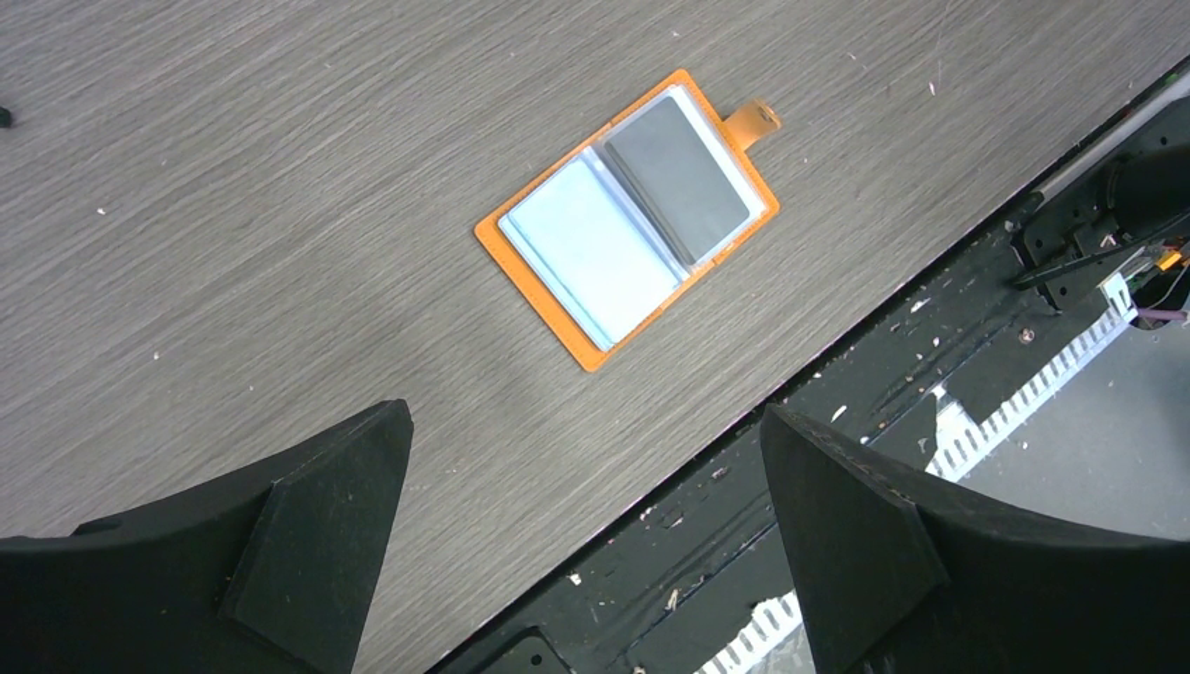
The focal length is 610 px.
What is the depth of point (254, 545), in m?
0.081
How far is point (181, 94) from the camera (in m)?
0.295
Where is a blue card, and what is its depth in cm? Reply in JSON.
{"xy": [598, 252], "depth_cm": 34.2}
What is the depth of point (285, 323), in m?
0.310
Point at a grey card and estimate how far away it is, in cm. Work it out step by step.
Position in the image: (678, 176)
Endpoints: (631, 118), (722, 239)
Span in pixels = √((722 - 631)² + (239 - 118)²) = 151 px
Real span ≈ 8.7 cm
Depth = focal length × real span / span in pixels = 610 × 8.7 / 151 = 35.1 cm
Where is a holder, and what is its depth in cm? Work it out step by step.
Position in the image: (752, 121)
Endpoints: (529, 303), (767, 107)
Span in pixels = √((767 - 529)² + (303 - 107)²) = 308 px
Real span ≈ 17.9 cm
Depth = focal length × real span / span in pixels = 610 × 17.9 / 308 = 35.5 cm
